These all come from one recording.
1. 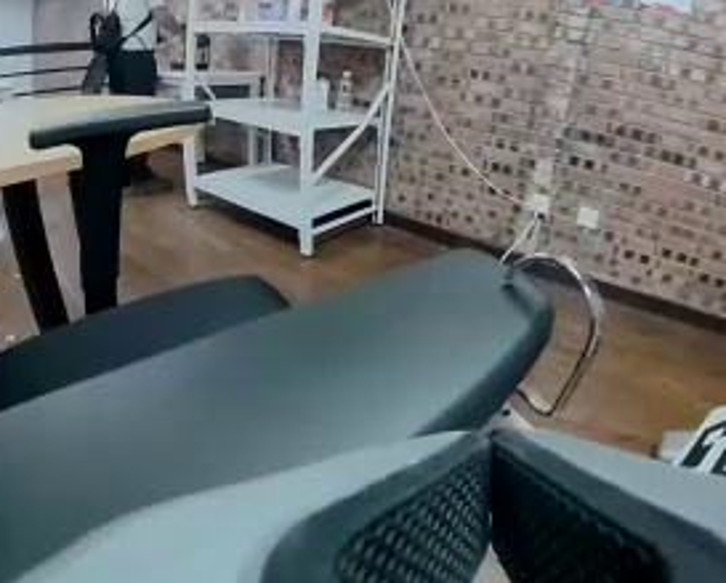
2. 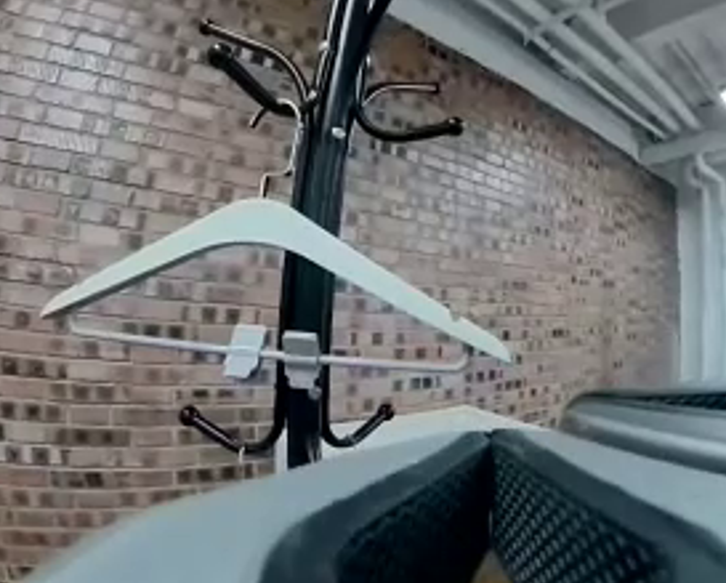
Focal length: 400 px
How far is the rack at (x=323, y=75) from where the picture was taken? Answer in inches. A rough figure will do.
15 inches

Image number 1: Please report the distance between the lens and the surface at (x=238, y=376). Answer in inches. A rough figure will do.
5 inches

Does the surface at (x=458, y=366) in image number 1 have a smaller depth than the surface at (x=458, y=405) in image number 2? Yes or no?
Yes

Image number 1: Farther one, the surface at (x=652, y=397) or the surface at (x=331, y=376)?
The surface at (x=652, y=397)

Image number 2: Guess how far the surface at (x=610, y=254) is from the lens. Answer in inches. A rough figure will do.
90 inches

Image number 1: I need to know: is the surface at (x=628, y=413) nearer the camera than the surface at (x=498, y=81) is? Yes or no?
Yes

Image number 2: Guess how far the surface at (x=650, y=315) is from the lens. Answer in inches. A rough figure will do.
101 inches

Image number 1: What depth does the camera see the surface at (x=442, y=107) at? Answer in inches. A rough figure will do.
73 inches

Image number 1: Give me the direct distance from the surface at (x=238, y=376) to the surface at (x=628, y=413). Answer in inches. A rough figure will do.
53 inches

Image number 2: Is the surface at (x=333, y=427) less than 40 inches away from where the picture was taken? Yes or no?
No

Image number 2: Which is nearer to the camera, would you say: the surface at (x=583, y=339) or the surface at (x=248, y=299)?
The surface at (x=248, y=299)

